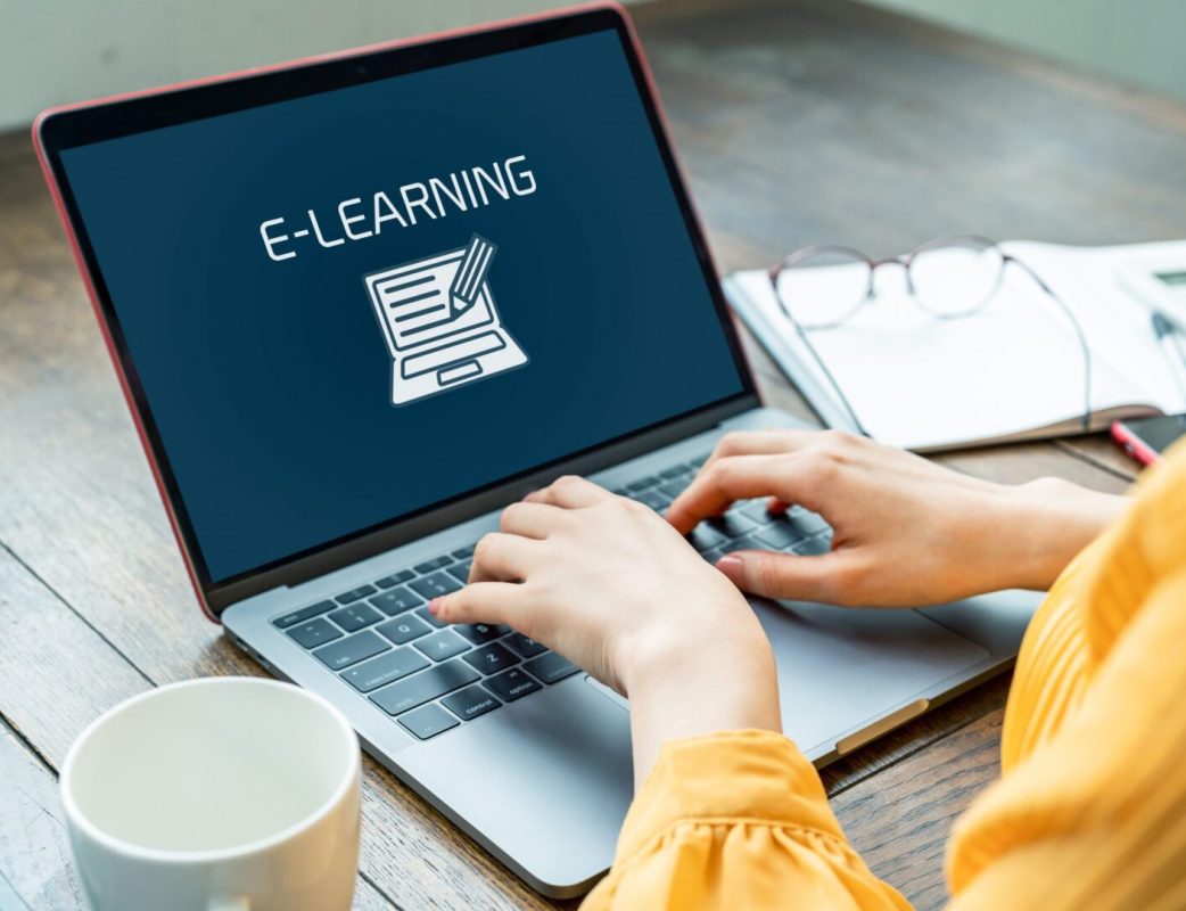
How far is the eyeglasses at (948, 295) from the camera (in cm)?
143.6
